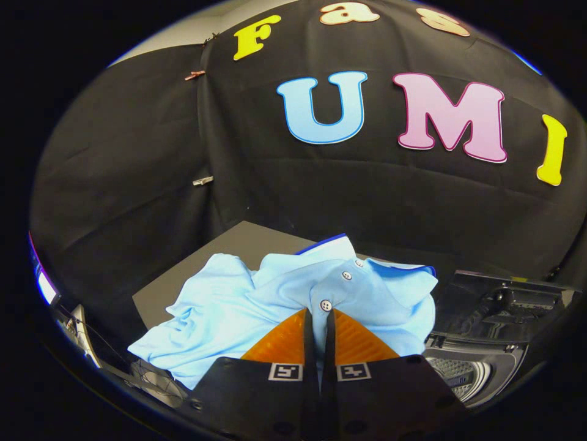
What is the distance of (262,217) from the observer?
1041mm

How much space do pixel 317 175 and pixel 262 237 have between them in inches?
17.71

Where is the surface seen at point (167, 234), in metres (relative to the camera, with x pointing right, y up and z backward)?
(-0.656, -0.074, -0.888)

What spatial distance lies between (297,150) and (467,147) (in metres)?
0.60

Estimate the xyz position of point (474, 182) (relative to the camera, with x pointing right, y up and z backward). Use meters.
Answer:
(0.570, 0.152, -0.438)

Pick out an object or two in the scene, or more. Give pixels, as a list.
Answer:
- dark lid (507,306)
- round grille (156,383)
- light blue polo shirt (269,300)

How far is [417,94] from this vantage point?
401mm

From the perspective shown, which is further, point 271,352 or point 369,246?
point 369,246

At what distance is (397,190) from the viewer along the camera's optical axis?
61.4 cm

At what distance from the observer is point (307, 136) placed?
0.67m

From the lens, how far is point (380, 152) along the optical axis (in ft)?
1.90

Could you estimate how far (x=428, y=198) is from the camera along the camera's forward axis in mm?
563

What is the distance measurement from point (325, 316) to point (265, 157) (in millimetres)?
806

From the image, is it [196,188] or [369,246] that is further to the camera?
[196,188]

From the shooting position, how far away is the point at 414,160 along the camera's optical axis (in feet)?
1.74

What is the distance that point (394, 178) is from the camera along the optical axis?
600 millimetres

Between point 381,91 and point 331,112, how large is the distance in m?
0.19

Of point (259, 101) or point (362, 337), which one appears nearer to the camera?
point (362, 337)
